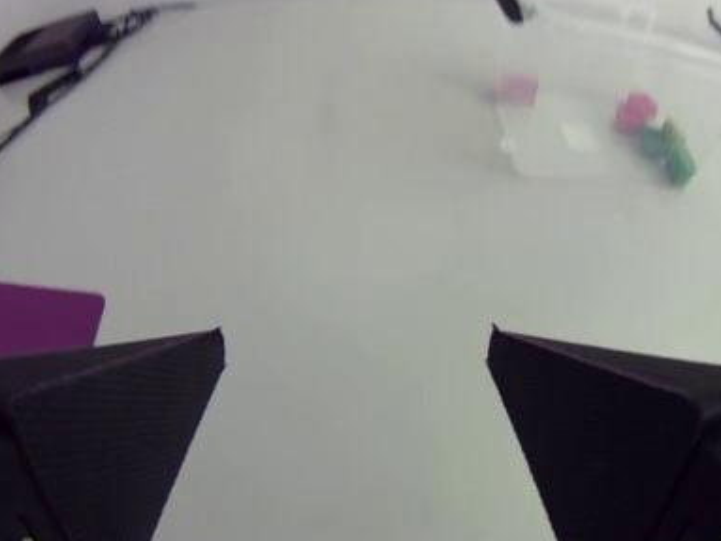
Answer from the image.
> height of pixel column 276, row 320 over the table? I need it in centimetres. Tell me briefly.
Its height is 0.0 centimetres.
